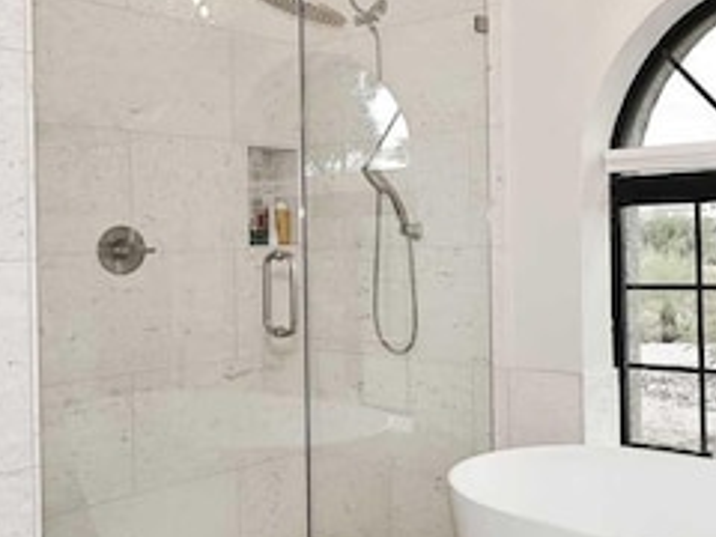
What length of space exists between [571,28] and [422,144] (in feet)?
2.19

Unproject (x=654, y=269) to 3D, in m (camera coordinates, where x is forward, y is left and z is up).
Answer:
(3.22, -1.07, 0.00)

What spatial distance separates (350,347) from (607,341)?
36.5 inches

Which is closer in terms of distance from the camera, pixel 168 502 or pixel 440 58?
pixel 168 502

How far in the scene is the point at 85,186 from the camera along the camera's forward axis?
8.11 feet

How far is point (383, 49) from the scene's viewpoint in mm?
3179

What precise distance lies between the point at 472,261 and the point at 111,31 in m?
1.50

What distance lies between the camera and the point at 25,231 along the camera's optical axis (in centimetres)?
211

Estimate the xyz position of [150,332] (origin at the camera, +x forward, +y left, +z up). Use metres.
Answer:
(2.69, 0.55, -0.17)

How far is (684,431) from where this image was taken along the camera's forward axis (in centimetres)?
317

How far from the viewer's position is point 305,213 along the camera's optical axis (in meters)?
2.98

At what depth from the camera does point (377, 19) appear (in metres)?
3.16

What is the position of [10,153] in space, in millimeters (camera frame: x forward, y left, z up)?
(2081, 714, 246)

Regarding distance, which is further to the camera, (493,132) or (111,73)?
(493,132)

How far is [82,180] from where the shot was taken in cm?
247

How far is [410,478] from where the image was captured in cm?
328

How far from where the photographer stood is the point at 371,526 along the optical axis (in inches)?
125

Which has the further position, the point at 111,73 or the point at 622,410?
the point at 622,410

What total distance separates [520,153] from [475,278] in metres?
0.49

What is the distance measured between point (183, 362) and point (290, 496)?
0.56 m

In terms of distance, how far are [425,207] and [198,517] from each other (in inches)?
49.3
